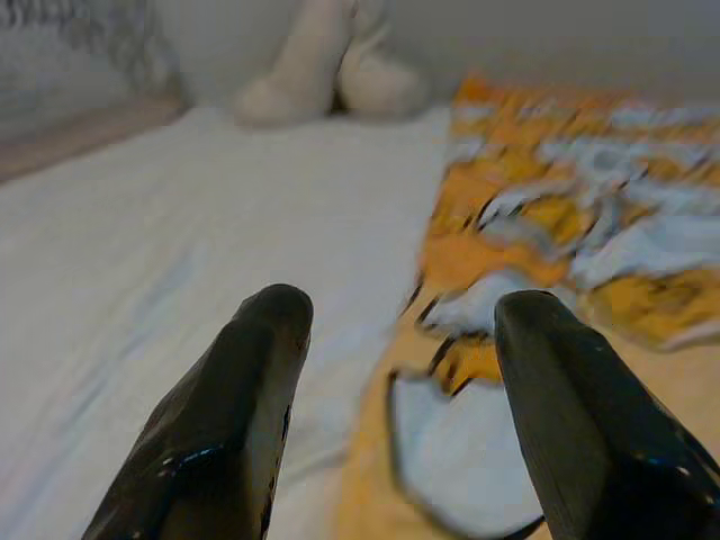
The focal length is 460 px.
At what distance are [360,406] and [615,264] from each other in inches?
11.50

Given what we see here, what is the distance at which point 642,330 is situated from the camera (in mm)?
351

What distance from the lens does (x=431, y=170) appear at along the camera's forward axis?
0.737 meters

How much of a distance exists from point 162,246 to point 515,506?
499 mm

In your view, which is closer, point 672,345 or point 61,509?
point 61,509

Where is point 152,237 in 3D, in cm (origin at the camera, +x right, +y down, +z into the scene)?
(-28.0, -4.5, 60.3)

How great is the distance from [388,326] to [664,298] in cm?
23.4

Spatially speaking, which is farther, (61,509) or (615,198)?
(615,198)

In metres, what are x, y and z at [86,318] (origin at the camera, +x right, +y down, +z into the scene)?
(-0.273, 0.046, 0.447)

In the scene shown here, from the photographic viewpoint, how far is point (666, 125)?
2.824ft

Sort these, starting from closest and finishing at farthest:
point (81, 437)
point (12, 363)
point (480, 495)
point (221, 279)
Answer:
point (480, 495) → point (81, 437) → point (12, 363) → point (221, 279)

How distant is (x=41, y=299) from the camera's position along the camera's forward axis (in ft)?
1.596

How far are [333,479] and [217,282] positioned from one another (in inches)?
11.02

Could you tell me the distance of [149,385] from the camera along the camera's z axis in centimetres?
35.8

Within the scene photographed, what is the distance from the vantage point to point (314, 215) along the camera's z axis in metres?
0.625

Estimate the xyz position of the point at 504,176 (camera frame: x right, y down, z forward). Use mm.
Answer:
(207, -141, 673)

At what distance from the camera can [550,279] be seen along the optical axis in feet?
1.382

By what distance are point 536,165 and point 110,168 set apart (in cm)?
79.1

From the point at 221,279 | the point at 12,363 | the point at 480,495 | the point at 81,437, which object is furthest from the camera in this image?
the point at 221,279

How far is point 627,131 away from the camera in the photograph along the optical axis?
84.0 centimetres

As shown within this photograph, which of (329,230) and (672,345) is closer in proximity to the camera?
(672,345)

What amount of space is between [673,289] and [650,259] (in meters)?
0.055

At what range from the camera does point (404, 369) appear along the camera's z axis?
0.338 m
